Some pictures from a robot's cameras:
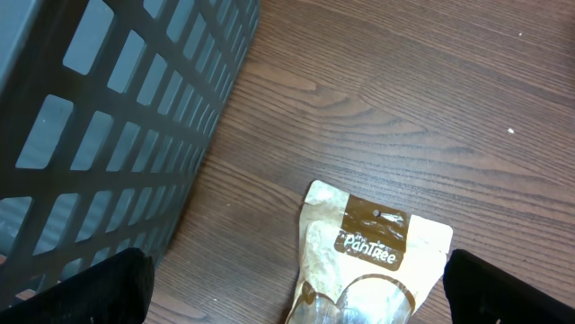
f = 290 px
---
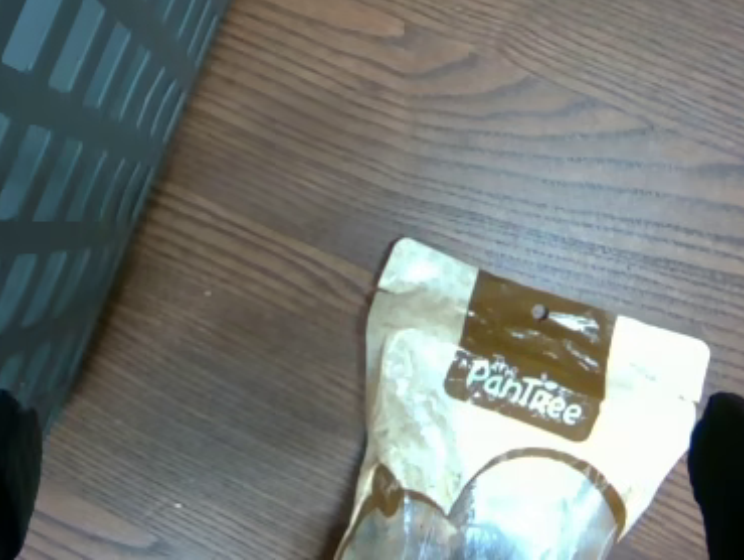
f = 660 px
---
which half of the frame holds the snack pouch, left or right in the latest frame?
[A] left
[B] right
B
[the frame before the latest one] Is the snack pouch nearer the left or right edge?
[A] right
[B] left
A
